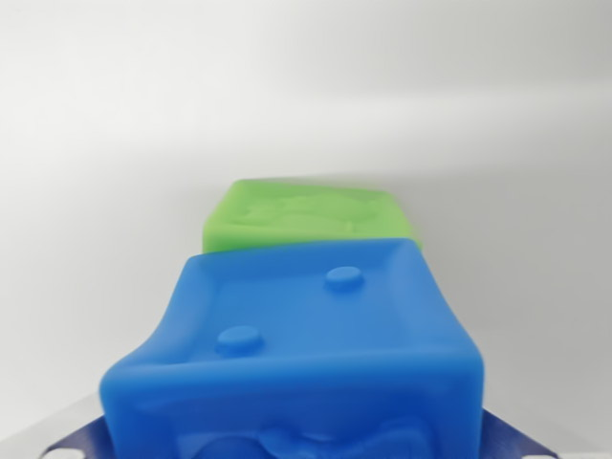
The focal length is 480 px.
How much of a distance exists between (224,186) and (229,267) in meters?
0.065

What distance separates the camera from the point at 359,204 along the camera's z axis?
0.483 feet

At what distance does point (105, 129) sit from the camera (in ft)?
0.514

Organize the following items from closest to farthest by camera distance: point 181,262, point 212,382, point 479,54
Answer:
point 212,382 → point 479,54 → point 181,262

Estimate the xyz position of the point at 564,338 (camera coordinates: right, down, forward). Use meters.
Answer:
(0.093, 0.040, 0.180)

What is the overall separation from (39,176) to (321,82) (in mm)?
98

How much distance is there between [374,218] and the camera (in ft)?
0.449

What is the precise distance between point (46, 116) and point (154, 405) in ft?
0.395

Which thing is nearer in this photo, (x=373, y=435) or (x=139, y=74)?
(x=373, y=435)

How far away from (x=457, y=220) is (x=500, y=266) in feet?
0.077

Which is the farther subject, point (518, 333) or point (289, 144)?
point (518, 333)

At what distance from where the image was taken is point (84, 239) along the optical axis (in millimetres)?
168

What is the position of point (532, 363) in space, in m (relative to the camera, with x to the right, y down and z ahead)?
(0.082, 0.050, 0.183)

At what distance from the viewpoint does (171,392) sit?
0.072m

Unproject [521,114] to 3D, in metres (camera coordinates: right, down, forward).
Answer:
(0.067, -0.037, 0.156)

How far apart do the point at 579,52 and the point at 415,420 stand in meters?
0.131

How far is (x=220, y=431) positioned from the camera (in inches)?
2.96

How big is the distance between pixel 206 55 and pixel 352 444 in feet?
0.397

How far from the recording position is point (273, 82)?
6.01 inches

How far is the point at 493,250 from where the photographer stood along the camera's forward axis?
0.170 meters

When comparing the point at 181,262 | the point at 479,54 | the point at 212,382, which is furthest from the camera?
the point at 181,262

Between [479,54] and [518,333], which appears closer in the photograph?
[479,54]

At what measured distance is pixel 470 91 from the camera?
154mm
